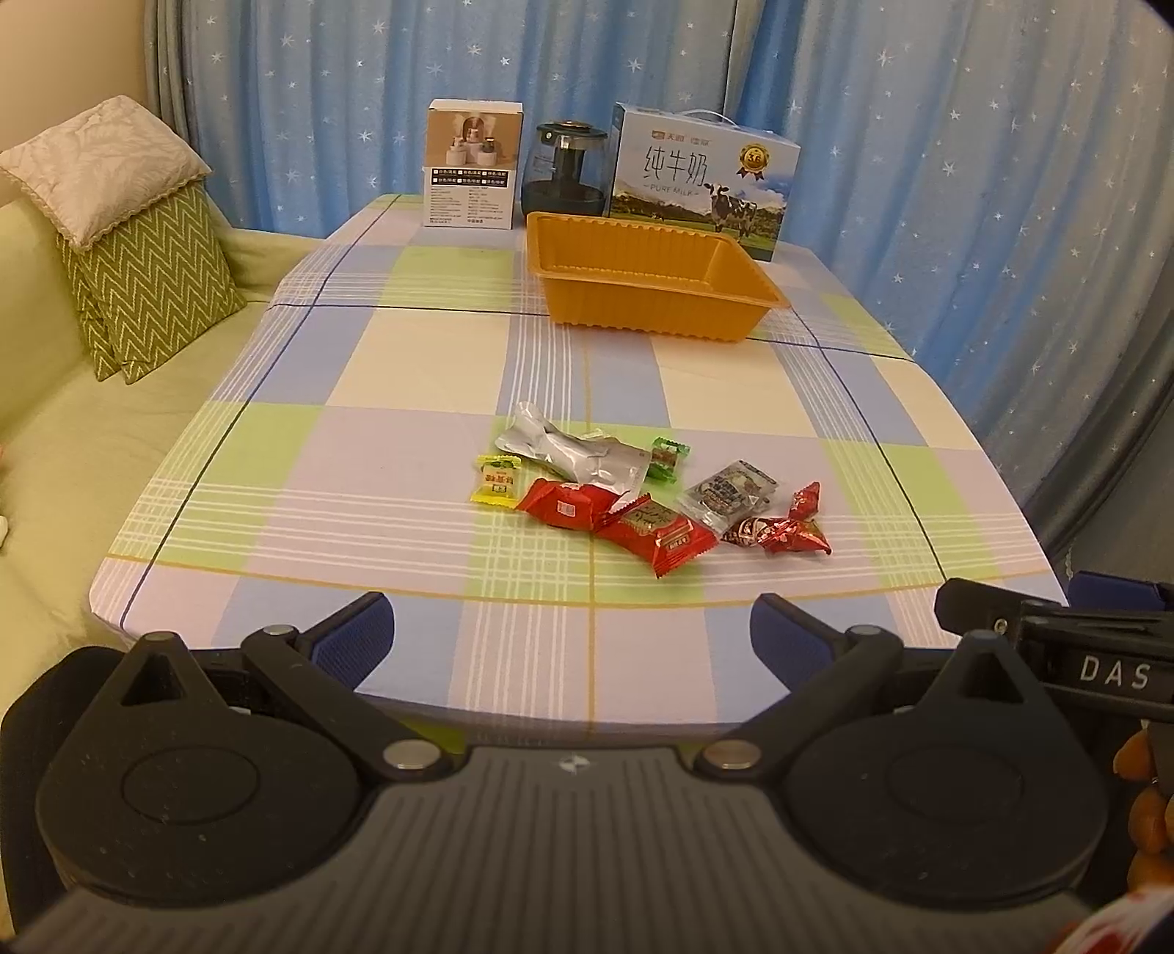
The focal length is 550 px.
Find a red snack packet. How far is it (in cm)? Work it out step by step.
Position in the image: (646, 528)
Edges: (621, 510), (691, 558)
Size in the image = sqrt((691 - 621)^2 + (558 - 510)^2) = 85 px
Actual size: about 5.5 cm
Distance from the camera = focal length * actual size / size in the image = 550 * 5.5 / 85 = 35.6 cm
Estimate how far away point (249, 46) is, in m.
0.89
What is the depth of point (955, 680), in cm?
6.7
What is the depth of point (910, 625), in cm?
32.9
